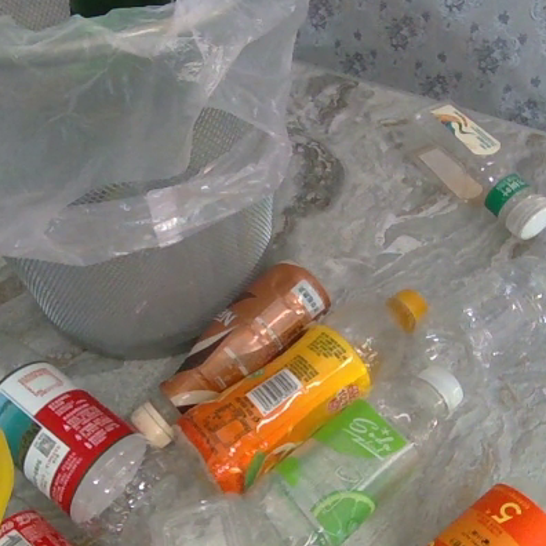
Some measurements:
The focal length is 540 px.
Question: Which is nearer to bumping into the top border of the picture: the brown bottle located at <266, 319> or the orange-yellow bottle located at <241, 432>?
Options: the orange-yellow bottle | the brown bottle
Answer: the brown bottle

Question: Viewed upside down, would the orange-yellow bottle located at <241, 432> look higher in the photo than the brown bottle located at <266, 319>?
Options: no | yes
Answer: yes

